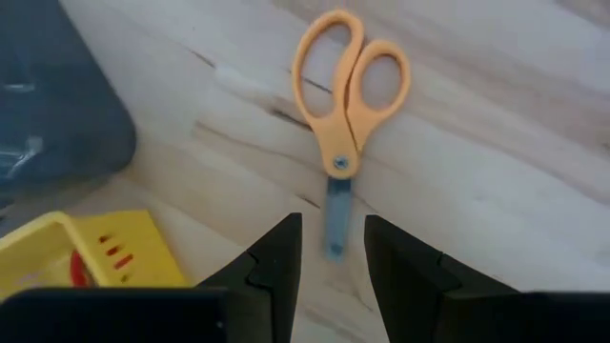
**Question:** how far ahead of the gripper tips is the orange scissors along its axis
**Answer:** Around 55 mm.

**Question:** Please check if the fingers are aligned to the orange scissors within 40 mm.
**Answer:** Yes.

